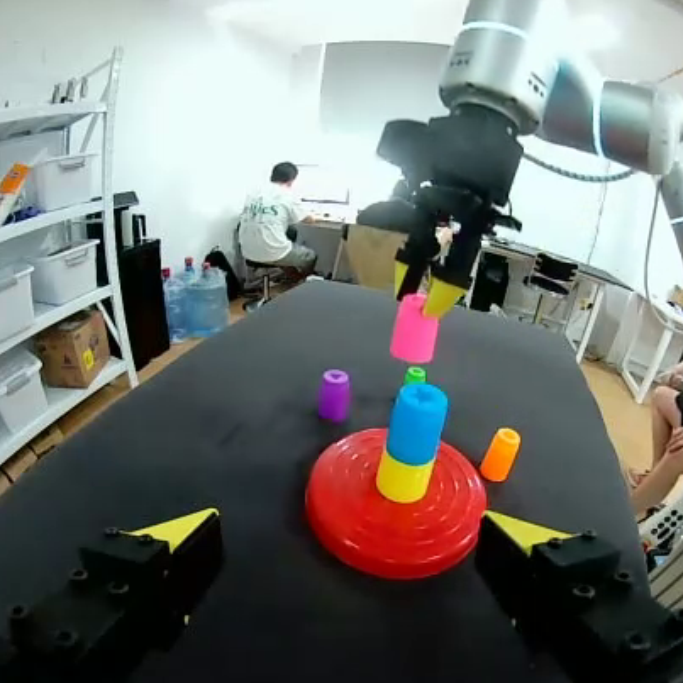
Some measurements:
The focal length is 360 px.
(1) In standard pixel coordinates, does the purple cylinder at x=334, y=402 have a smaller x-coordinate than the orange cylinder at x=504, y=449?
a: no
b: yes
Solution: b: yes
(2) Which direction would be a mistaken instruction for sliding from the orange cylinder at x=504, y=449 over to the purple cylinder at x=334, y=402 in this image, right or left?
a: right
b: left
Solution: a: right
